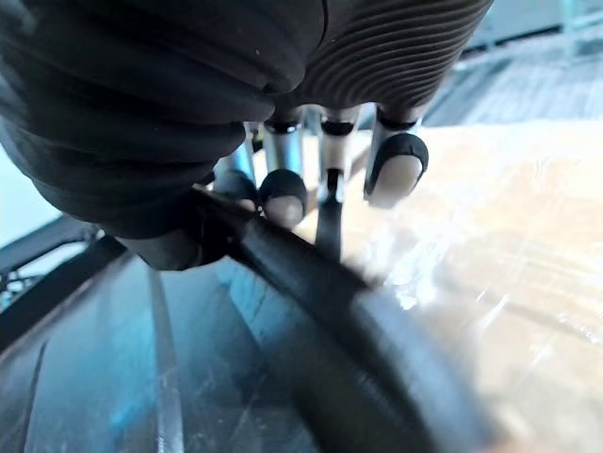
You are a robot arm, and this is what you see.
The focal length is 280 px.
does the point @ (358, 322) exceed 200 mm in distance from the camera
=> No.
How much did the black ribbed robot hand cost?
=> Can't tell from the photo.
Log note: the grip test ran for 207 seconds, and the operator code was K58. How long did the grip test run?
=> 207 seconds.
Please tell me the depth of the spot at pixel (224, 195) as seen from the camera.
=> 103 mm.
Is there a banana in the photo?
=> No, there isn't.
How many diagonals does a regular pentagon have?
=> A regular pentagon has five diagonals.
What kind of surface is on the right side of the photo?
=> It is a shiny, light tan surface with bright reflections on it.
